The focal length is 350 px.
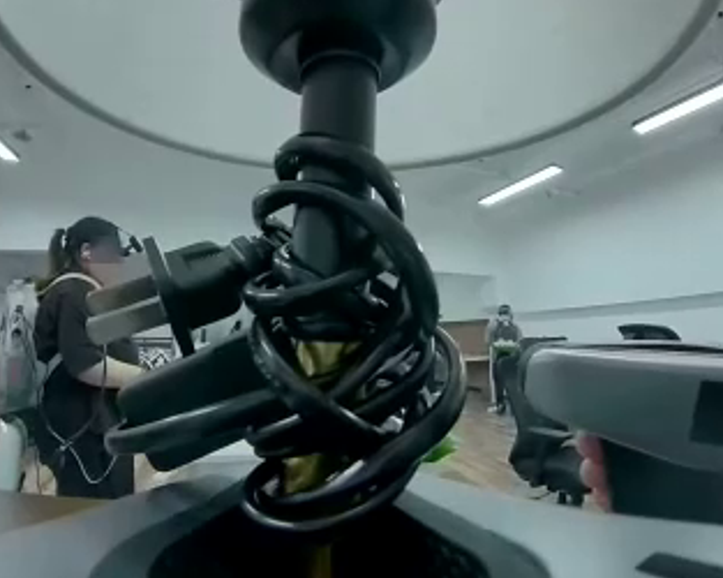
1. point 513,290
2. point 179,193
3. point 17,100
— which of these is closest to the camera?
point 17,100

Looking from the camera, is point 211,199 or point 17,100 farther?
point 211,199

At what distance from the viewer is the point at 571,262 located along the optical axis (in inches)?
195.86

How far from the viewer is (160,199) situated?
153.89 inches

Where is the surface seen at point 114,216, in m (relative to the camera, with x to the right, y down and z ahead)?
(-3.049, -0.955, 3.646)

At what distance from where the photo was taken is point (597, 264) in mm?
4625

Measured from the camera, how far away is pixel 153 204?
3.872m

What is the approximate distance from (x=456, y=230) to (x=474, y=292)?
4.021 feet

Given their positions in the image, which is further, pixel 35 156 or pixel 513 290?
pixel 513 290

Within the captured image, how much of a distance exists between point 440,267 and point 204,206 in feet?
12.154

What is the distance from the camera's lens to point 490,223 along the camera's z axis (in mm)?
6158

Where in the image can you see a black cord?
(326,354)

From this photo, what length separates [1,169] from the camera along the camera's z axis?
2.842 meters

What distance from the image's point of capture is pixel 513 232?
5873 millimetres

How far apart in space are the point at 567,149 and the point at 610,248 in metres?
1.459

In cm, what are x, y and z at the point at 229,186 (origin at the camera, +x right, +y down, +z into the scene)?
(-171.2, -139.1, 431.7)

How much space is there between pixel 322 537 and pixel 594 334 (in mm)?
5735

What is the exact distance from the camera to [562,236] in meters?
5.084
